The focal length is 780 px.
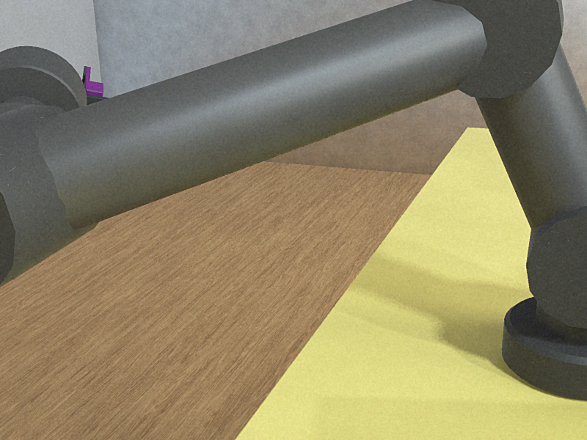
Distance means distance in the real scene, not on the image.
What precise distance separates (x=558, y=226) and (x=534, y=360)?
105 mm

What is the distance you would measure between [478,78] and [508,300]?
27.2cm

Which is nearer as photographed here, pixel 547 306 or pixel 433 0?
pixel 433 0

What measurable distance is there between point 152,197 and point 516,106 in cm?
25.2

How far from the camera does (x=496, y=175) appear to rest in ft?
3.554

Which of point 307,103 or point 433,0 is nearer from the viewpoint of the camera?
point 307,103

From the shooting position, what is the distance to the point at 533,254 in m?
0.548

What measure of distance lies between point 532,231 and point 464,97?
10.936 feet

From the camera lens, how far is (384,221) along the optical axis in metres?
3.362

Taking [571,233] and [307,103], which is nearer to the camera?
[307,103]

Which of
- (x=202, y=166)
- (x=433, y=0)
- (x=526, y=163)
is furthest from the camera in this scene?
(x=526, y=163)

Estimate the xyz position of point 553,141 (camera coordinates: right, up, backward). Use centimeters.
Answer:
(17.7, 5.3, -53.3)

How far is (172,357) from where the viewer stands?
231.0cm

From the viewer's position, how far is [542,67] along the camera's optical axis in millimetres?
505

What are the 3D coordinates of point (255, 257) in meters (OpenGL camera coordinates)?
(-0.145, -0.142, -3.014)

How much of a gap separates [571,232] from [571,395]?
0.122 m

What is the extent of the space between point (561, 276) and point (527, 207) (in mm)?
55

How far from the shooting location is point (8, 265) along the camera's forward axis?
1.324ft

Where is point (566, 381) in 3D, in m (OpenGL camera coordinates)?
(0.195, -0.116, -0.562)

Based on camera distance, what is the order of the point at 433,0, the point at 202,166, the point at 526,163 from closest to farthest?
the point at 202,166, the point at 433,0, the point at 526,163

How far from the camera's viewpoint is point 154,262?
2.977 metres

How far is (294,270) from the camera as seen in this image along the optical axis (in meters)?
2.890

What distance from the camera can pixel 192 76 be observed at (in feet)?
1.532
